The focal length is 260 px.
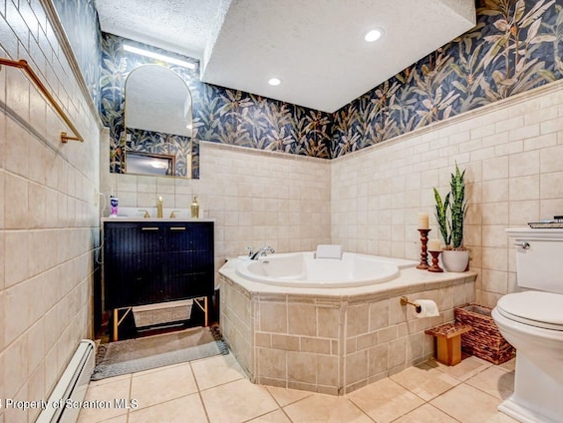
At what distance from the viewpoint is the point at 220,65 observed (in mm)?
2489

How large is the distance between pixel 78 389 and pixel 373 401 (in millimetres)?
1463

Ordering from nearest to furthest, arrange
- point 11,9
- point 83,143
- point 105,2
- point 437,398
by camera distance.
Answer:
1. point 11,9
2. point 437,398
3. point 83,143
4. point 105,2

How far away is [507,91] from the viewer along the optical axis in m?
1.85

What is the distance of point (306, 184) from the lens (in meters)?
3.35

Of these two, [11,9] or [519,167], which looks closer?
[11,9]

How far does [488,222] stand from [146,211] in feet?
9.44

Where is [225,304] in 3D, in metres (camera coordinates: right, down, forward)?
(-0.43, 0.73, 2.02)

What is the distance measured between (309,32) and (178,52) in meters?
1.42

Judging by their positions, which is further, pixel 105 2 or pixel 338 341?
pixel 105 2

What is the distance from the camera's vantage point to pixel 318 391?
143 cm

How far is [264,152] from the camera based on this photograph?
3084 mm

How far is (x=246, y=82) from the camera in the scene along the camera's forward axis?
279 cm

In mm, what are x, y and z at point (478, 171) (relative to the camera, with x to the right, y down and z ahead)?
(1552, -317, 2022)

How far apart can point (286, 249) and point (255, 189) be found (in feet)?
2.71

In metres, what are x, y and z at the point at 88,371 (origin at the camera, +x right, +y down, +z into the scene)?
(-1.09, 0.90, 1.47)

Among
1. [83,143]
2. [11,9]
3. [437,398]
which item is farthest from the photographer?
[83,143]

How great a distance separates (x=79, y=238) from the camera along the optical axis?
1566mm

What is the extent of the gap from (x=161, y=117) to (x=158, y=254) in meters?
1.38

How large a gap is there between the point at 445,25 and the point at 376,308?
2.17m

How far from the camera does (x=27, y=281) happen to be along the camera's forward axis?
33.9 inches

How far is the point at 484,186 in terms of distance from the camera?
199 centimetres

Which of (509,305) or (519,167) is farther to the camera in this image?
(519,167)
